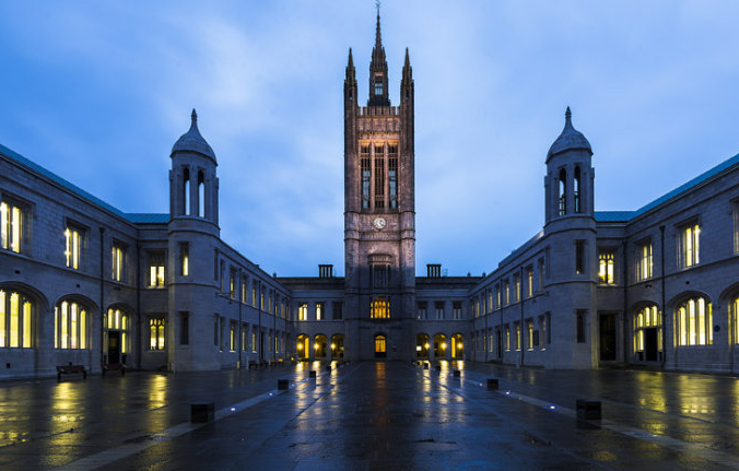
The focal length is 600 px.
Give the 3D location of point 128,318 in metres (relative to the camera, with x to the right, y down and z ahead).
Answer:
(-19.35, 6.68, 48.60)

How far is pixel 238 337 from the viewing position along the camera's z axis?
55592mm

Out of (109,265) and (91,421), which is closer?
(91,421)

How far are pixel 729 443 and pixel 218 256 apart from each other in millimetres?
43352

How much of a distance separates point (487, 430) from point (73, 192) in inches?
1389

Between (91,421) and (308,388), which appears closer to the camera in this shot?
(91,421)

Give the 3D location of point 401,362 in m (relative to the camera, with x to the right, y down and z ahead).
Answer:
(4.19, 16.45, 77.85)

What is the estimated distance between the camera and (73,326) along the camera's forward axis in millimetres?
39384

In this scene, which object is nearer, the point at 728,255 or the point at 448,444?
the point at 448,444

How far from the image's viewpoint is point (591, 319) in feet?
142

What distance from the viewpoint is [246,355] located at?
58.2m

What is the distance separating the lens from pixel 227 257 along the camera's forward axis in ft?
171

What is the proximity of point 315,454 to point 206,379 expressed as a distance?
25.3m

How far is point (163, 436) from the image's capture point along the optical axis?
11341 millimetres

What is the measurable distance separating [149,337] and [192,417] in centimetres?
3947

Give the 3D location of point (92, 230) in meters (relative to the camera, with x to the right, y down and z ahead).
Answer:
(-19.19, -0.37, 42.01)

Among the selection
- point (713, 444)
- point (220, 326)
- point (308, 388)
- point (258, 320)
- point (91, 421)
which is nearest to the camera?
point (713, 444)

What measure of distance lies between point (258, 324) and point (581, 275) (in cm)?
3543

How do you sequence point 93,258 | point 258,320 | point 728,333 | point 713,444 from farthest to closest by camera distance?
point 258,320 > point 93,258 > point 728,333 > point 713,444

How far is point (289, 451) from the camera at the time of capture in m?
9.51

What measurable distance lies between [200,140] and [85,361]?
60.2ft

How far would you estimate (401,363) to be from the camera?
238 ft

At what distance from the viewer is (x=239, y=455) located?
30.5 feet
